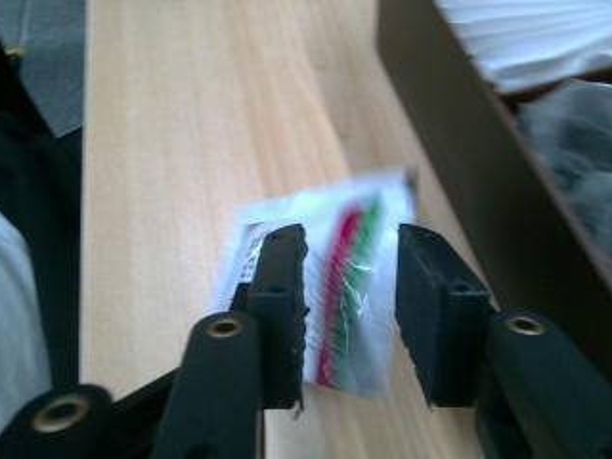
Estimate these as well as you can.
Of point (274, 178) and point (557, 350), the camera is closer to point (557, 350).
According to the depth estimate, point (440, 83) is 5.8 inches from the camera.
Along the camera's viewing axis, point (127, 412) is 2.4 inches out.
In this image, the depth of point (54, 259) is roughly 8.6 inches.
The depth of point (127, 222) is 7.2 inches.
